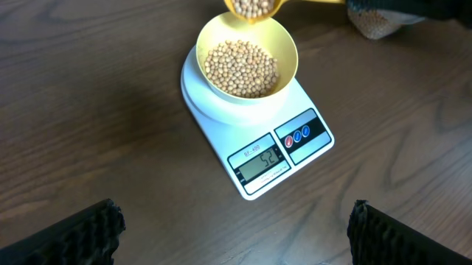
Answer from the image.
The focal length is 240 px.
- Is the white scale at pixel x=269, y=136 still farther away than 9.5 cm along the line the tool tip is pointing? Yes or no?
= Yes
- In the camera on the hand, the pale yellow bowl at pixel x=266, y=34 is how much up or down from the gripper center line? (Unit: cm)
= 5.1 up
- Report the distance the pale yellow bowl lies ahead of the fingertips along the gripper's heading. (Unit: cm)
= 26.1
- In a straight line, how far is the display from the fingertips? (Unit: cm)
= 21.6
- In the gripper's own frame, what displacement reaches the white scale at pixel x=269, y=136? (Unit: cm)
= 4.1 right, then 7.1 down, then 20.9 forward
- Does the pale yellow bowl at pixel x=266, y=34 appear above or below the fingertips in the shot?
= Above
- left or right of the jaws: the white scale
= right
